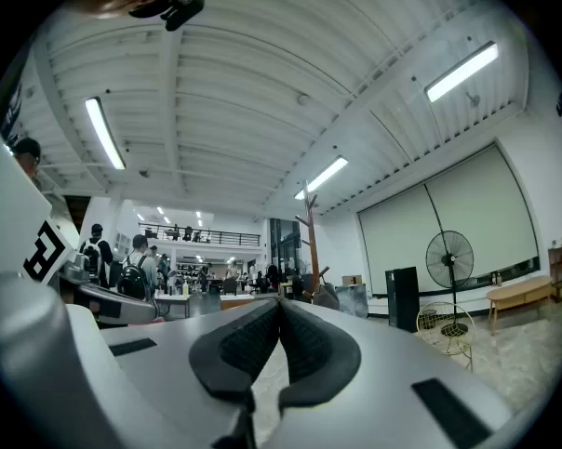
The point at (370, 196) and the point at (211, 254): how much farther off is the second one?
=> around 2.27 m
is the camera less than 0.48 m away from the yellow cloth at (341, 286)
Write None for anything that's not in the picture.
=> None
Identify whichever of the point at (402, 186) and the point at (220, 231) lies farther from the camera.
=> the point at (220, 231)
